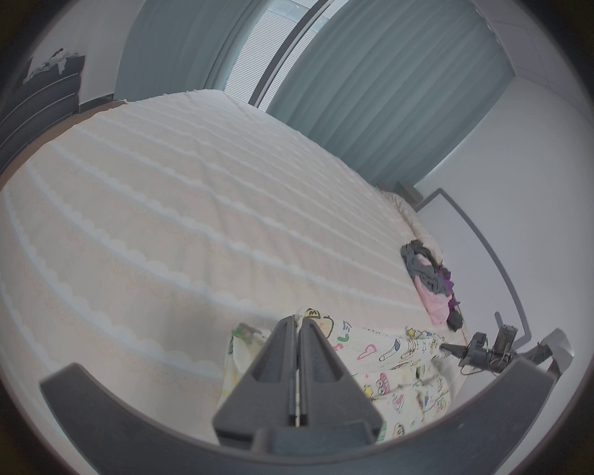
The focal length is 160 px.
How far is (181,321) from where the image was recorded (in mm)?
128

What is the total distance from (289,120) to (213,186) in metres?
1.32

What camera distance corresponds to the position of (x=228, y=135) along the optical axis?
16.35 inches

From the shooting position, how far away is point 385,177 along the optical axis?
62.43 inches

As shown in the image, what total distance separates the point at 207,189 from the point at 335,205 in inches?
15.19

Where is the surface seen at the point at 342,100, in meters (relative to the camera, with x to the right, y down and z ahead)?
(0.377, -1.146, 1.055)

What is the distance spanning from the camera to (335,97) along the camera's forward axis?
1045 millimetres

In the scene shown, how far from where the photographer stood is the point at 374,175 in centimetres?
156.8

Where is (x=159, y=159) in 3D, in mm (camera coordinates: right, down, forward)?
(-256, -146, 223)

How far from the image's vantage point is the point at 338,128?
4.054 feet

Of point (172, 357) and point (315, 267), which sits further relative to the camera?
point (315, 267)

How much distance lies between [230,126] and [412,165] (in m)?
1.84

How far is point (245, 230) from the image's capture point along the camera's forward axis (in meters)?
0.25

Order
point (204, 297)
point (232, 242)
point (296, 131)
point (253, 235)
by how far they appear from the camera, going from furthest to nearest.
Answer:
point (296, 131) > point (253, 235) > point (232, 242) > point (204, 297)

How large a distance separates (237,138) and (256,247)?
0.40 m

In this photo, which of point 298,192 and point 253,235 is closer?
point 253,235

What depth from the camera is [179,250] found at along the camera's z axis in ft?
0.56

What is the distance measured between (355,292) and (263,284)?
0.20 m

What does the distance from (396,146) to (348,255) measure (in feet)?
5.22

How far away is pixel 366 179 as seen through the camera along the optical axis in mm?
1608

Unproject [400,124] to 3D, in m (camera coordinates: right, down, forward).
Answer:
(0.967, -1.059, 1.135)

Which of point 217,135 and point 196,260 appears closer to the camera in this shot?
point 196,260

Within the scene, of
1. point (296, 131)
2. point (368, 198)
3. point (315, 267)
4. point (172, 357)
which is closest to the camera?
point (172, 357)
